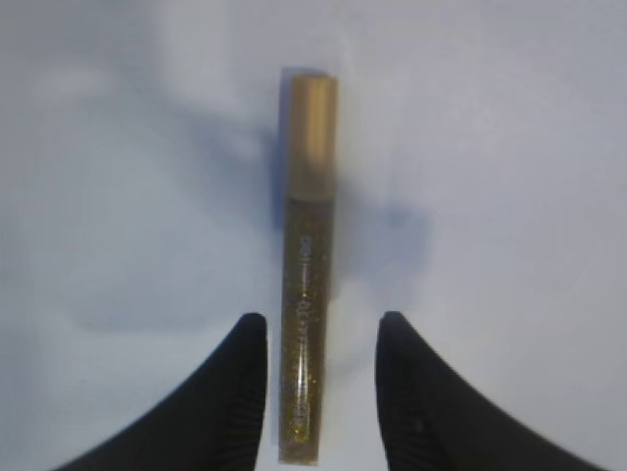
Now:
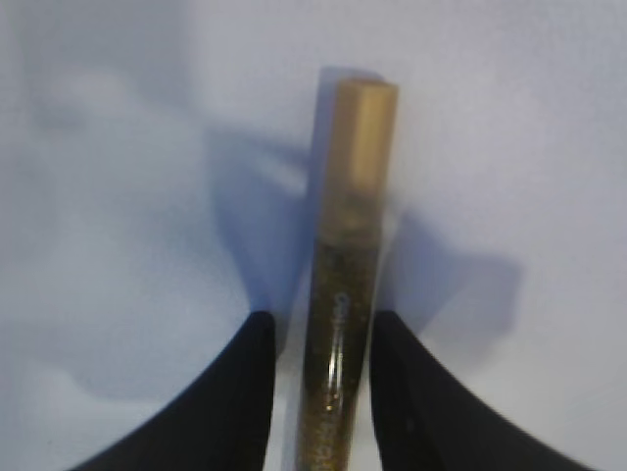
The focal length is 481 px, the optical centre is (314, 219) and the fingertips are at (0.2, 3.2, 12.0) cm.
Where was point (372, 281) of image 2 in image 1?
[330, 228]
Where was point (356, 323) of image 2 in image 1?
[318, 261]
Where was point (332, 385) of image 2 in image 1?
[303, 312]
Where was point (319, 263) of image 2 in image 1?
[288, 214]
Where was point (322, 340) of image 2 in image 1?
[293, 276]
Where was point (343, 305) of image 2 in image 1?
[307, 246]
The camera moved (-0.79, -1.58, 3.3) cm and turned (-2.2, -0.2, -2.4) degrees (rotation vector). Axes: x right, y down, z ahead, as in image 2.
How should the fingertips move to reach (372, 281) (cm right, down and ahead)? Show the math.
In image 1: (330, 228)
Lens distortion: small
With the camera's turn undone = (330, 228) rotated by (2.2, 0.2, 2.4) degrees = (332, 210)
Parallax in y = 210 - 281 = -71 px
Pixels from centre = 210 - 219 = -9 px
Depth = (focal length × move down - pixels from centre × move ahead) / parallax = (481 × (-1.58) - (-9) × 3.3) / (-71) = (-759.98 - (-29.7)) / (-71) = -730.28 / (-71) = 10.3 cm
Right of the camera = (x - centre x) × depth / focal length = (372 - 314) × 10.3 / 481 = 1.2 cm
Down from the camera = (y - centre y) × depth / focal length = (281 - 219) × 10.3 / 481 = 1.3 cm
From the fingertips = (right, down, depth) - fingertips = (1.2, 1.3, 10.3) - (0.2, 3.2, 12.0) = (1.0, -1.9, -1.7) cm
Between the fingers? no
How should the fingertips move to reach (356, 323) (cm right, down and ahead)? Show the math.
In image 1: (318, 261)
Lens distortion: small
With the camera's turn undone = (318, 261) rotated by (2.2, 0.2, 2.4) degrees = (318, 243)
Parallax in y = 243 - 323 = -80 px
Pixels from centre = 243 - 219 = 24 px
Depth = (focal length × move down - pixels from centre × move ahead) / parallax = (481 × (-1.58) - 24 × 3.3) / (-80) = (-759.98 - 79.2) / (-80) = -839.18 / (-80) = 10.5 cm
Right of the camera = (x - centre x) × depth / focal length = (356 - 314) × 10.5 / 481 = 0.9 cm
Down from the camera = (y - centre y) × depth / focal length = (323 - 219) × 10.5 / 481 = 2.3 cm
From the fingertips = (right, down, depth) - fingertips = (0.9, 2.3, 10.5) - (0.2, 3.2, 12.0) = (0.7, -0.9, -1.5) cm
Between the fingers? maybe
